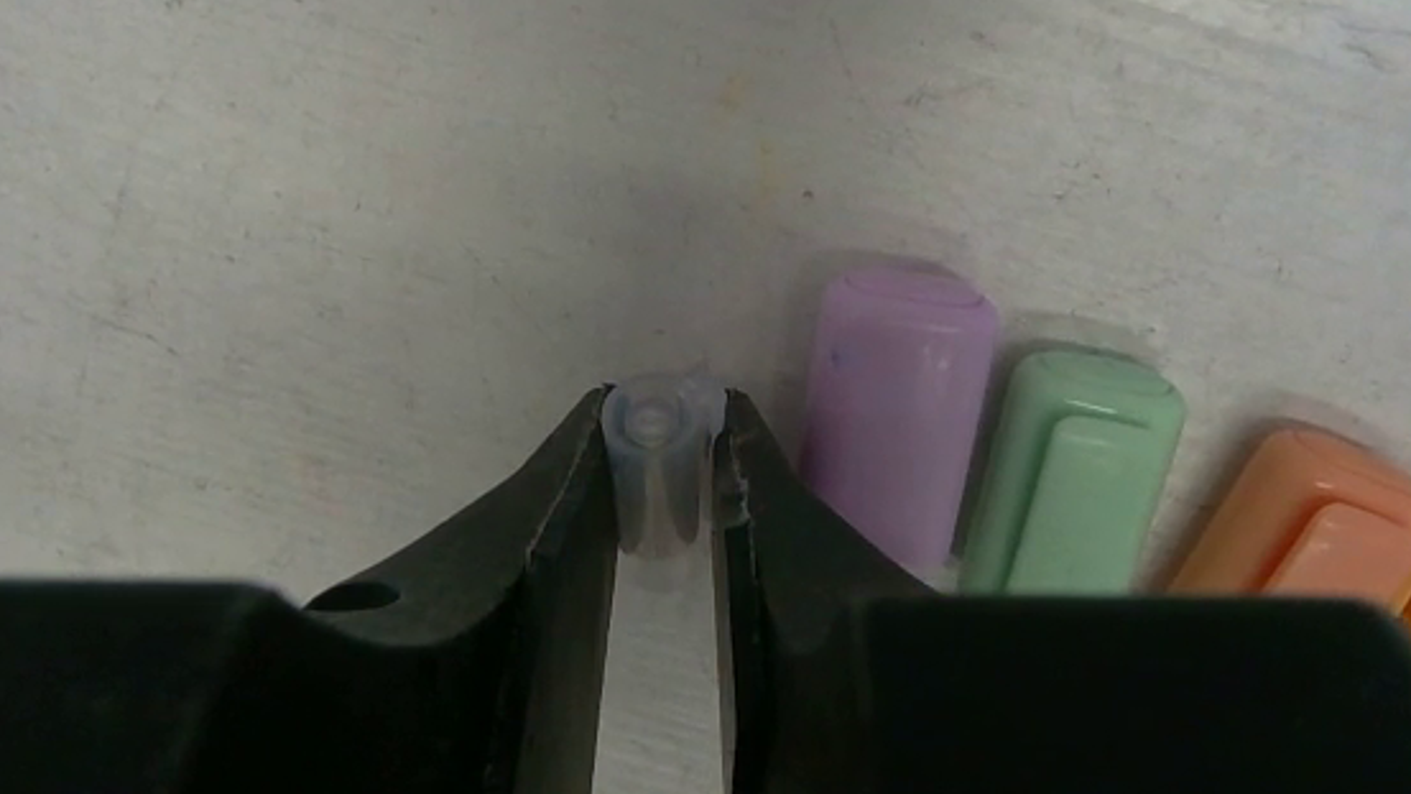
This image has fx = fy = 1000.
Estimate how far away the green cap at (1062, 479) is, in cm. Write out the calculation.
Actual size ≈ 2.2 cm
Opposite edges: (988, 459), (1155, 506)
Apparent size = √((1155 − 988)² + (506 − 459)²) = 173 px
Depth = focal length × actual size / apparent size = 1000 × 2.2 / 173 = 12.7 cm
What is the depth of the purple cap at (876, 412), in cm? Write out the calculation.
Actual size ≈ 2.3 cm
Opposite edges: (808, 400), (976, 430)
Apparent size = √((976 − 808)² + (430 − 400)²) = 171 px
Depth = focal length × actual size / apparent size = 1000 × 2.3 / 171 = 13.5 cm
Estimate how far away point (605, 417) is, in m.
0.136
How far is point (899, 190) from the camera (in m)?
0.141
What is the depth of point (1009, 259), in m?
0.142
